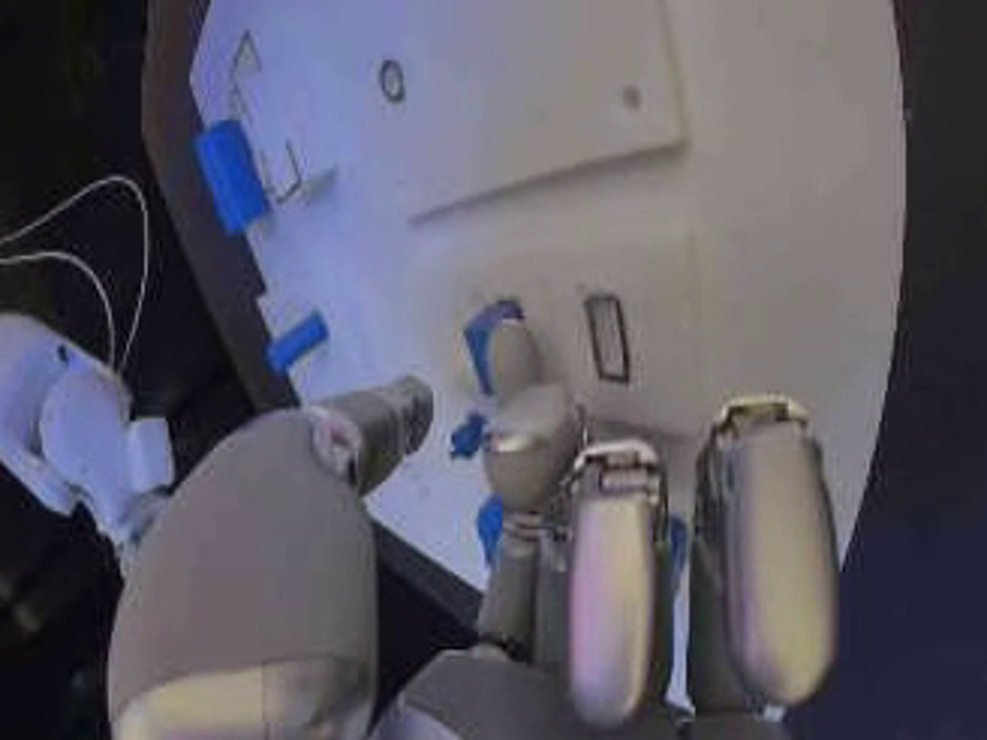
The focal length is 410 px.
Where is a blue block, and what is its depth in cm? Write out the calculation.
Pixel: (227, 157)
Endpoints: (213, 127), (249, 220)
Apparent span = √((249 − 213)² + (220 − 127)²) = 100 px
True span ≈ 5.6 cm
Distance = focal length × true span ÷ apparent span = 410 × 5.6 ÷ 100 = 23.0 cm
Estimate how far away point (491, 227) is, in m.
0.133
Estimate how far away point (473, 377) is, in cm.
17.5
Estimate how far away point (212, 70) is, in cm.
21.0
